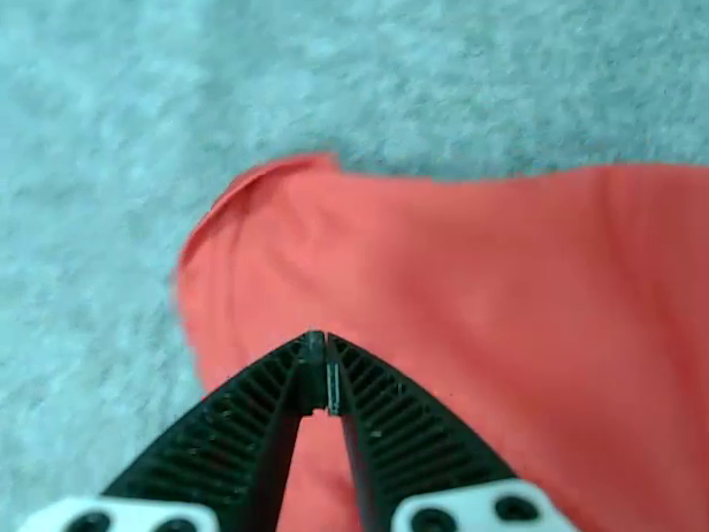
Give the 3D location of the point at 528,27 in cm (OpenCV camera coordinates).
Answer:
(5.6, -7.6, 16.8)

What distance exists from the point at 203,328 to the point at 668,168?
0.536ft

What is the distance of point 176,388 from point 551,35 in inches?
6.76

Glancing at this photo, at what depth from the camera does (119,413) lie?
0.604 feet

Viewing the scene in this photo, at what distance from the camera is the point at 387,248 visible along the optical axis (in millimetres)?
171

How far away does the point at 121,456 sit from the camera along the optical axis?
0.611 ft

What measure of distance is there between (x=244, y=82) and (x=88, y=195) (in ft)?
0.21

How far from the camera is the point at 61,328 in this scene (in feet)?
0.59

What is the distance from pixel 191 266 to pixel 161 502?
109 millimetres

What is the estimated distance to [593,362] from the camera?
0.17 m

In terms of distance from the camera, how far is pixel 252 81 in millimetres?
170

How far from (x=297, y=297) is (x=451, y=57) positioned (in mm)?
93

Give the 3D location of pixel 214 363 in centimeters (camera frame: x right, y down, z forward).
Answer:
(-4.8, 3.4, 18.0)

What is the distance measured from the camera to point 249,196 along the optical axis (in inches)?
6.81

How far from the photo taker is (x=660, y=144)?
174mm

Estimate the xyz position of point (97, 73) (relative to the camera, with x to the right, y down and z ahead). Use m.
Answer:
(-0.084, -0.063, 0.169)

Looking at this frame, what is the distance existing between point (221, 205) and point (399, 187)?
0.06 m

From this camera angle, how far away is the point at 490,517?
0.07m
